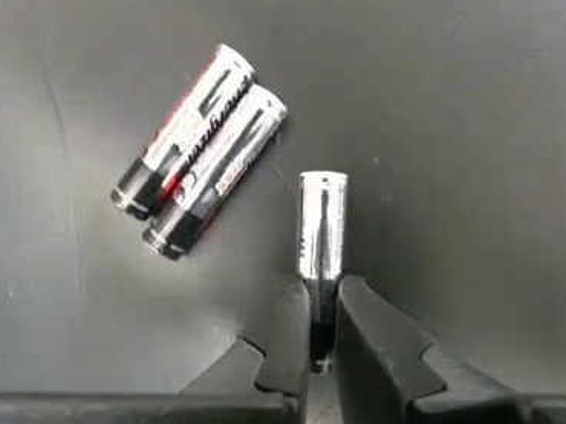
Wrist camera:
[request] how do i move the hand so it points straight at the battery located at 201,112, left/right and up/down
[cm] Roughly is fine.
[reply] That's 3 cm to the left and 4 cm up.
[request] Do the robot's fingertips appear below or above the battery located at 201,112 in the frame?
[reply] The robot's fingertips appear below the battery located at 201,112 in the frame.
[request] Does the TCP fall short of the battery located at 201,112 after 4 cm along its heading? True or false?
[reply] false
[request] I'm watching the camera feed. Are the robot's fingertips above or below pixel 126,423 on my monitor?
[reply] The robot's fingertips appear above pixel 126,423 in the image.
